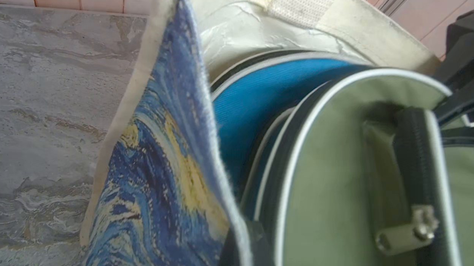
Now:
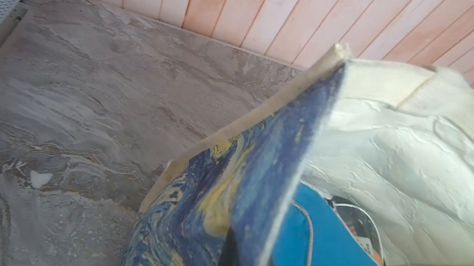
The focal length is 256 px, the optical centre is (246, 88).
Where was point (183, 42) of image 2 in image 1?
[36, 23]
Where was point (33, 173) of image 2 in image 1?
out of view
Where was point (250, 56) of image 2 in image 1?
[135, 19]
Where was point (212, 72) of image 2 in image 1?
[85, 50]
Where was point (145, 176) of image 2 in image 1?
[5, 199]
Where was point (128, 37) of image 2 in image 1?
out of view
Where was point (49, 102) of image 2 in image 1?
out of view
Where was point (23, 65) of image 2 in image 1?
out of view
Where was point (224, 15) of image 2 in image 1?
out of view
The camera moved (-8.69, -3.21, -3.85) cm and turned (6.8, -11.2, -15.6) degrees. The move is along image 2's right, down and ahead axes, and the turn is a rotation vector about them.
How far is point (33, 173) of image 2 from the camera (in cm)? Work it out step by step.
In image 1: out of view, so can't triangulate
Depth by eye ≈ 29.3 cm
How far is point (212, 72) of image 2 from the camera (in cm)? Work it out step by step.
In image 1: (85, 50)
Lens distortion: small
Without the rotation = (85, 50) rotated by (-6.8, 11.2, 15.6) degrees = (160, 51)
Disparity in x = 160 − 212 = -52 px
Pixels from centre = 160 − 246 = -86 px
Depth = (focal length × move right − pixels from centre × move ahead) / disparity = (256 × (-8.69) − (-86) × (-3.85)) / (-52) = (-2224.64 − 331.1) / (-52) = -2555.74 / (-52) = 49.1 cm
